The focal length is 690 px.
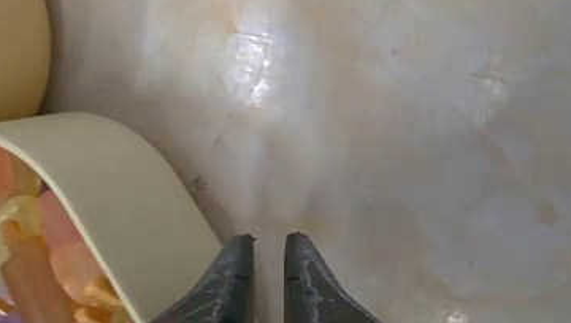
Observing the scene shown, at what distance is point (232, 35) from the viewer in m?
0.168

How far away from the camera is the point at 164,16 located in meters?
0.177

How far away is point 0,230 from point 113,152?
0.131ft

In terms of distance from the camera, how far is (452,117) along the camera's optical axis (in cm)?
14.5

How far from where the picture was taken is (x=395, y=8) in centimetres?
14.7

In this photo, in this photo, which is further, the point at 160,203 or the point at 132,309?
the point at 160,203

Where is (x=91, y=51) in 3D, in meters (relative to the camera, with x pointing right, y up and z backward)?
(-0.054, 0.031, -0.191)

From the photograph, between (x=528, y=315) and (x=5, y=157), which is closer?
(x=528, y=315)

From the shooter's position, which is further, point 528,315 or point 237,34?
point 237,34

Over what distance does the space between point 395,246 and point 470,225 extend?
18mm

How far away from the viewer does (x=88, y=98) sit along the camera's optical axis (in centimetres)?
19.6

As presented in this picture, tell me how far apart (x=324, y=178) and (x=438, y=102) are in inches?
1.31

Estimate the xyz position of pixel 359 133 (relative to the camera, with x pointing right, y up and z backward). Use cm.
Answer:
(1.7, 0.6, -15.7)

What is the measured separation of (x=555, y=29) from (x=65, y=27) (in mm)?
131

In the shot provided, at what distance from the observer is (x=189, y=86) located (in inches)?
6.98

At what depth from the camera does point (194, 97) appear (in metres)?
0.177

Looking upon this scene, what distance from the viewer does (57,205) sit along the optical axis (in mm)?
162

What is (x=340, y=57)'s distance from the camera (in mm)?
155

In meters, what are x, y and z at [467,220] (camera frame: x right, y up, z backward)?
(0.039, -0.013, -0.148)

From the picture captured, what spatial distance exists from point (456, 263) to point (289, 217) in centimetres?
4.2

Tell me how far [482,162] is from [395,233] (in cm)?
2.6
